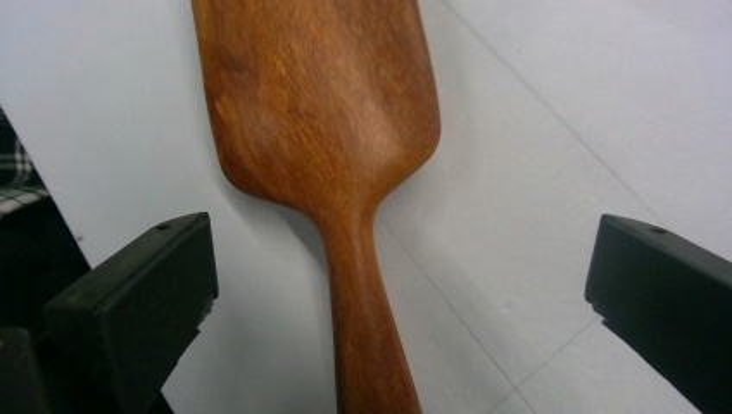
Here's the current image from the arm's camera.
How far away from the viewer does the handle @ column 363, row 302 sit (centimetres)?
10.3
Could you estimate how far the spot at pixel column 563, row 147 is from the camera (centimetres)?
16.5
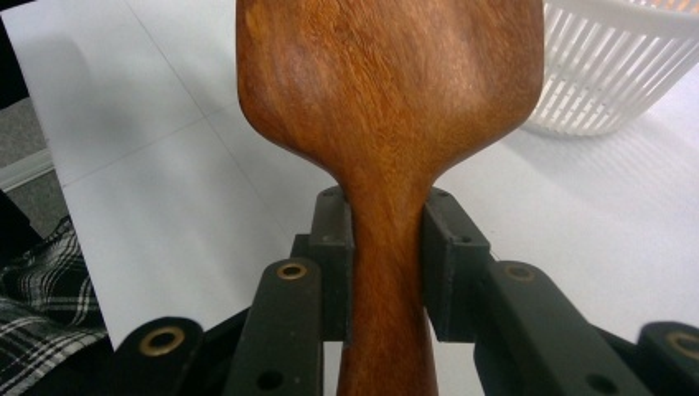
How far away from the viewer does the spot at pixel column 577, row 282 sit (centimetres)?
19.9
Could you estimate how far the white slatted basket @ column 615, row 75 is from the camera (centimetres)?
20.2
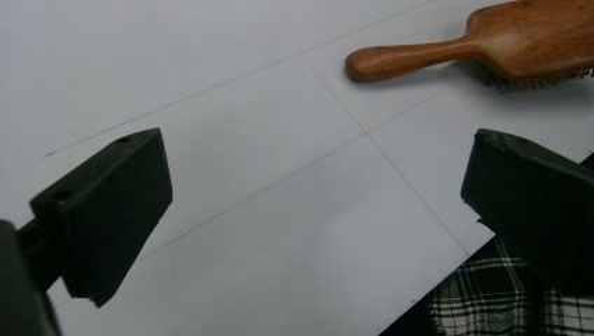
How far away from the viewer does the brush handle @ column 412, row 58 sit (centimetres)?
23.9
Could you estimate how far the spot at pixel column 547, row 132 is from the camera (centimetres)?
24.7
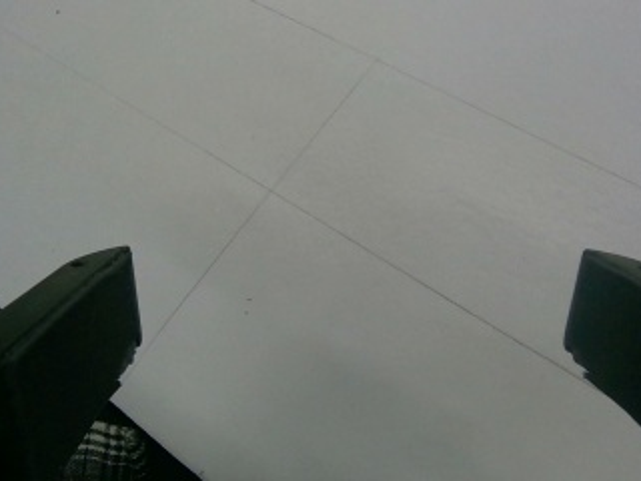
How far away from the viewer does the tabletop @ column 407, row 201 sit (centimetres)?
19.9
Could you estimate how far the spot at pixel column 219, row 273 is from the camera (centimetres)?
18.8
